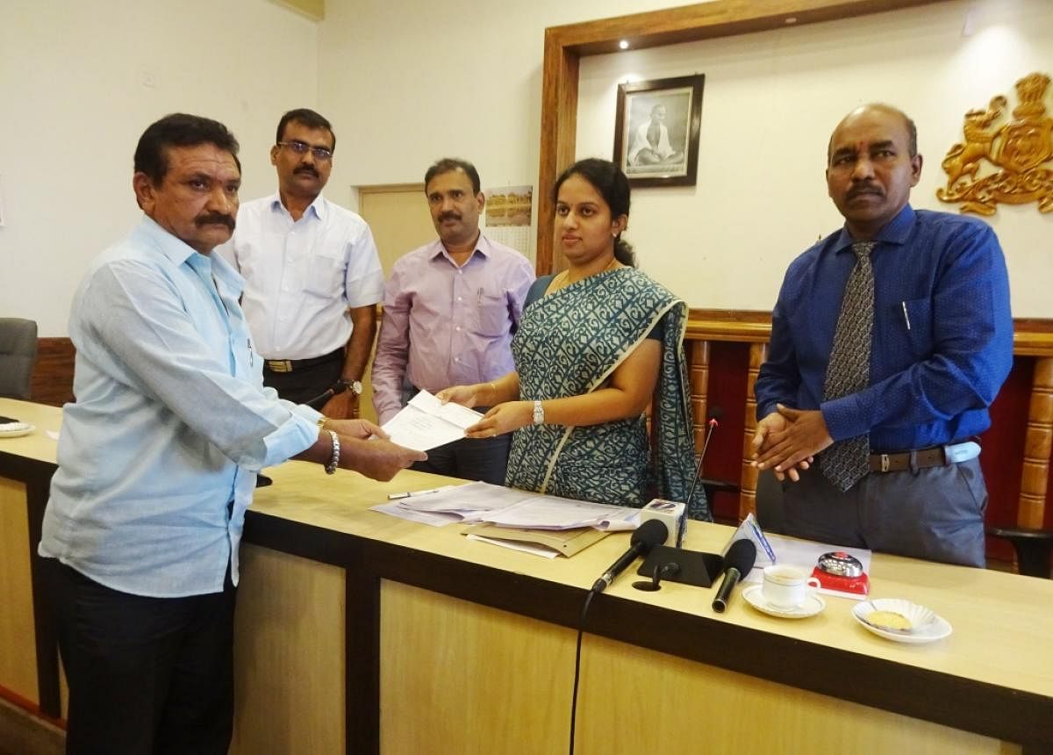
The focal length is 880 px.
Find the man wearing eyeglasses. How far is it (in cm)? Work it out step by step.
Pixel: (309, 275)
Edges: (290, 111), (327, 416)
Span in the image = √((327 − 290)² + (416 − 111)²) = 307 px
Real span ≈ 95.6 cm
Depth = focal length × real span / span in the image = 880 × 95.6 / 307 = 274.0 cm
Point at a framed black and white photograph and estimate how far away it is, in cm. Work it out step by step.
Pixel: (659, 131)
Edges: (651, 185), (667, 79)
Span in the image = √((667 − 651)² + (185 − 79)²) = 107 px
Real span ≈ 49.4 cm
Depth = focal length × real span / span in the image = 880 × 49.4 / 107 = 406.3 cm
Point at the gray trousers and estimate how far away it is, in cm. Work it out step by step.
Pixel: (894, 513)
Edges: (784, 506), (983, 515)
Span in the image = √((983 − 784)² + (515 − 506)²) = 199 px
Real span ≈ 37.6 cm
Depth = focal length × real span / span in the image = 880 × 37.6 / 199 = 166.3 cm
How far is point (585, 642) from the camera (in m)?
1.415
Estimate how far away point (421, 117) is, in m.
4.826
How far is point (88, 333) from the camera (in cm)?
149.3
